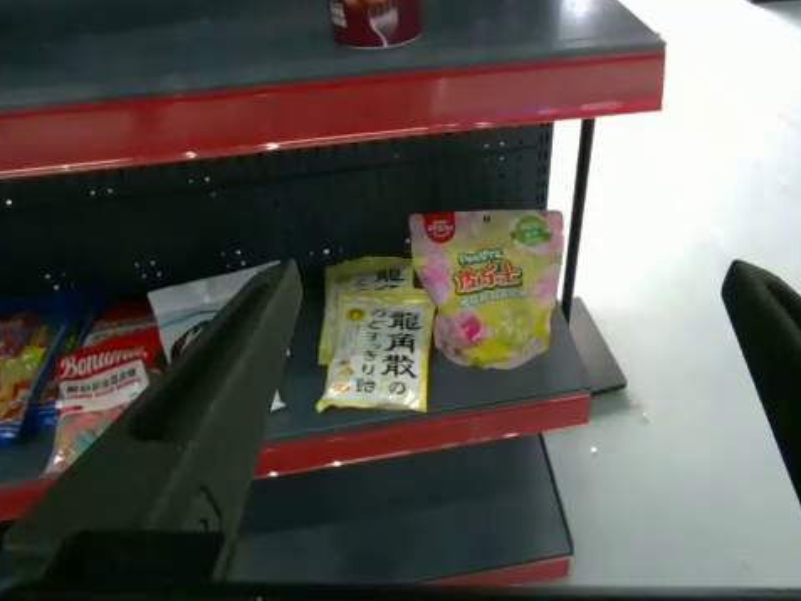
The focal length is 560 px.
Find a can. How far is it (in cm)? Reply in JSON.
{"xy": [380, 31], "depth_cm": 37.6}
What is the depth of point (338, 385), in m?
0.67
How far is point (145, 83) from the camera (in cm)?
35.4
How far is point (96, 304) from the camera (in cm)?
80.0
